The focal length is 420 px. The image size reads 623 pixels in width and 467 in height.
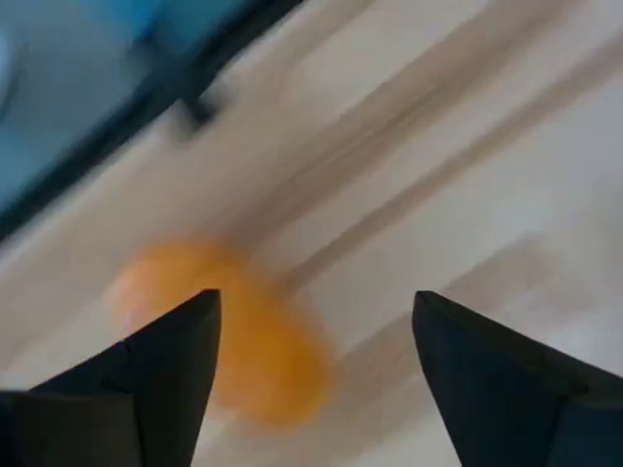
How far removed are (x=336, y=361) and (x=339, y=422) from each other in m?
0.025

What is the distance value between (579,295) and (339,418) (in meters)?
0.106

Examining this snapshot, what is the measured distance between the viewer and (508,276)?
17.3 centimetres

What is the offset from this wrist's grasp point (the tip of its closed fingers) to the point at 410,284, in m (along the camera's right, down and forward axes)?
(0.038, 0.002, 0.068)

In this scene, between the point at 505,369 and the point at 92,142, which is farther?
the point at 92,142

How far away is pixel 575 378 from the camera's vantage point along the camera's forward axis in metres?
0.065

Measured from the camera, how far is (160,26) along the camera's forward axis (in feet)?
0.647

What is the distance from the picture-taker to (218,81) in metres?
0.194

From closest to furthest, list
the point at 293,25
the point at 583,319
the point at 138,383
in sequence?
the point at 138,383
the point at 583,319
the point at 293,25

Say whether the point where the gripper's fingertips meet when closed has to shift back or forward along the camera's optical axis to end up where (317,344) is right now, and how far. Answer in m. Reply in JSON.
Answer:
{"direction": "forward", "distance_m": 0.069}

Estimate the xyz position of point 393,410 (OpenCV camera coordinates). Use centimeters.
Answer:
(3.3, 7.3, 17.4)

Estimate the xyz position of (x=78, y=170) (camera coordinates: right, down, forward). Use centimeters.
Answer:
(-11.6, -3.1, 20.0)

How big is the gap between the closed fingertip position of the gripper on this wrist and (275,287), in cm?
7.7

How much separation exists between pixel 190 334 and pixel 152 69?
158 mm

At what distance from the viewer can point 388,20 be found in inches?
7.34

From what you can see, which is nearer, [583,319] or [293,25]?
[583,319]

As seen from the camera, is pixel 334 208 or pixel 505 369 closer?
pixel 505 369

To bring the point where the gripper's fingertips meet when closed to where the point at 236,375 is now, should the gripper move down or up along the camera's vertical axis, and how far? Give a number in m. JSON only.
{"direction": "down", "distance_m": 0.037}

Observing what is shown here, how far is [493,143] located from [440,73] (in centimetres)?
3.7

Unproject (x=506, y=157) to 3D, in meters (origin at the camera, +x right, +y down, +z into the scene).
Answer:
(0.079, -0.031, 0.176)

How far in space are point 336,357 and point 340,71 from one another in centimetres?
12.4

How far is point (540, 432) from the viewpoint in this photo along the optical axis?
0.209ft

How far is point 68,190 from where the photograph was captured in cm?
20.0

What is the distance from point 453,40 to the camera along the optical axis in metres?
0.183

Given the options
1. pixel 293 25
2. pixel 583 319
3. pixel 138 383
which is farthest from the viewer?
pixel 293 25

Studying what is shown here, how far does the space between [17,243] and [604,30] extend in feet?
0.920

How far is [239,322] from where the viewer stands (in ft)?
0.561
